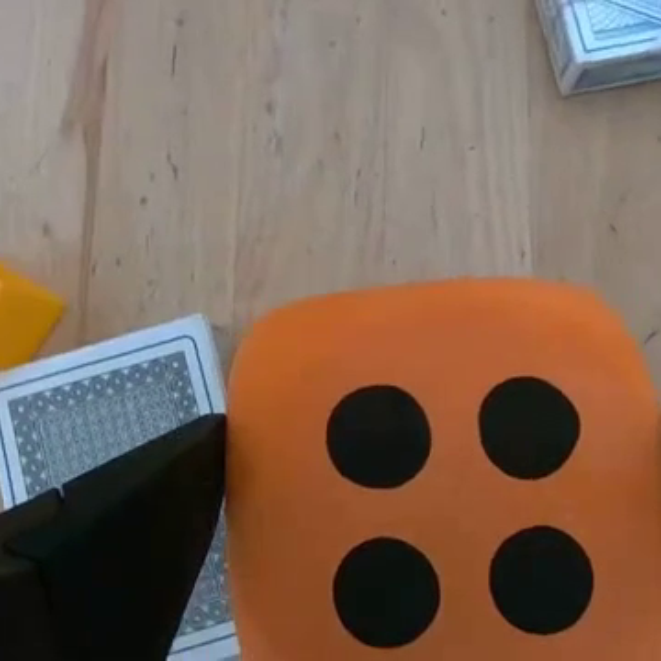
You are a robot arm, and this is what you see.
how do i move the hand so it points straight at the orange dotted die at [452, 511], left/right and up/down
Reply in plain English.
Translate 0 millimeters to the right and 7 millimeters down.
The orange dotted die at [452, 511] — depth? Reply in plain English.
It's roughly 99 millimeters from the lens.
